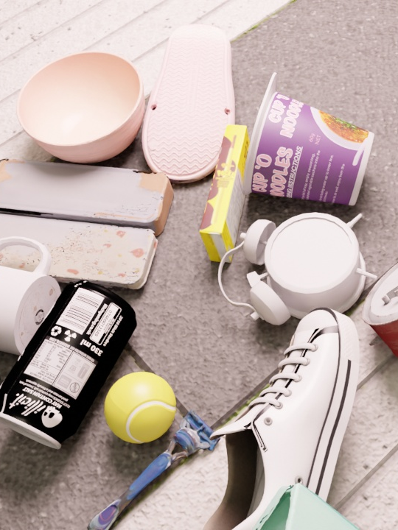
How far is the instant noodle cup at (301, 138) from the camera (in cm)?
74.4
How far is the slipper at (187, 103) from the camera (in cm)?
82.7
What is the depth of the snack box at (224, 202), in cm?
75.2
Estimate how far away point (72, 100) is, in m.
0.77
